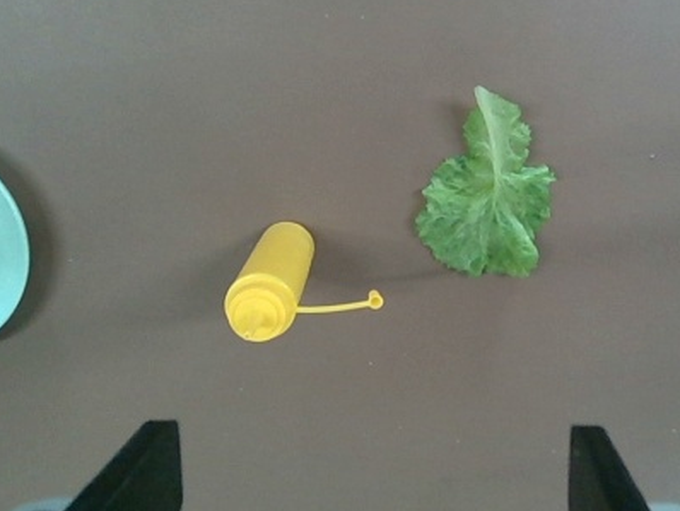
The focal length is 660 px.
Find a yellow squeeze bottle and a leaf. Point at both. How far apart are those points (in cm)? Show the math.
Yellow squeeze bottle: pixel (267, 291), depth: about 43.1 cm
Leaf: pixel (486, 200), depth: about 56.5 cm
Gap across the image: about 16.5 cm
Depth gap = 56.5 - 43.1 = 13.4 cm
Straight-line distance = sqrt(gap across the image^2 + depth gap^2) = sqrt(16.5^2 + 13.4^2) = 21.3 cm
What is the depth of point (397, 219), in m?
0.581
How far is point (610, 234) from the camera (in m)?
0.600
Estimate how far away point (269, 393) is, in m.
0.611
